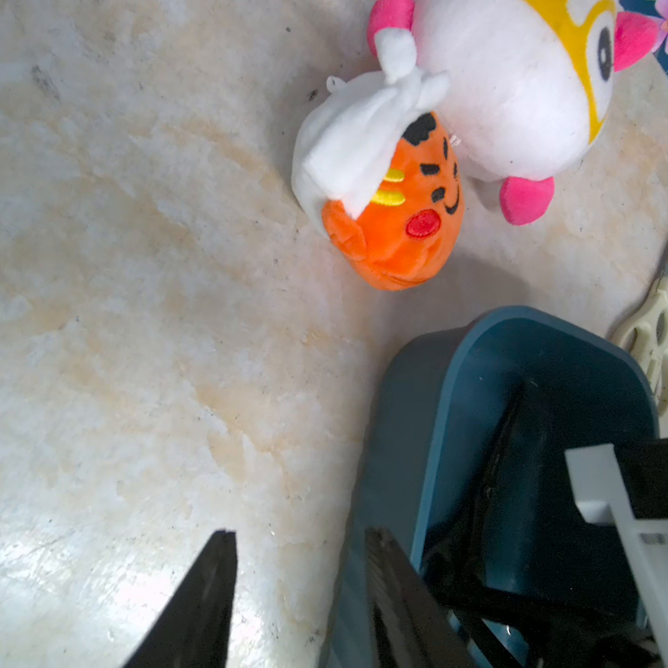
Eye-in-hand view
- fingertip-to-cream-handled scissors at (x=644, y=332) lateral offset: Right by 0.282 m
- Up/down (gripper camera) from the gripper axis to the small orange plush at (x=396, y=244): Up
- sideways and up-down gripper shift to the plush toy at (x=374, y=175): Right by 0.028 m, then up by 0.074 m
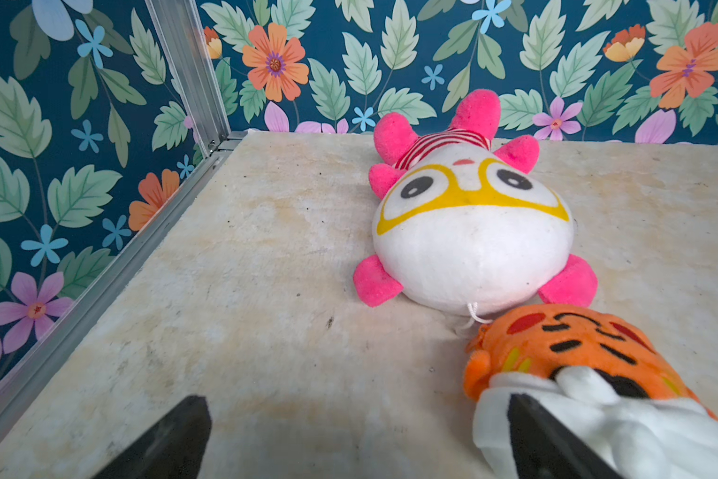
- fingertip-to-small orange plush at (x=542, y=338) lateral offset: Right by 0.085 m
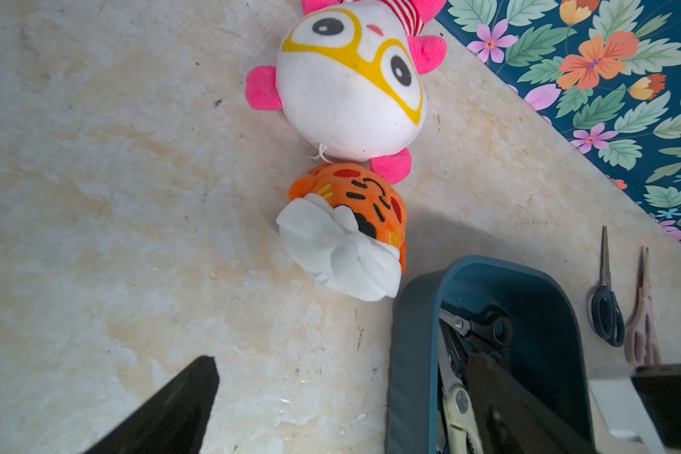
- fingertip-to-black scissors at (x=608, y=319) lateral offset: Right by 0.352 m
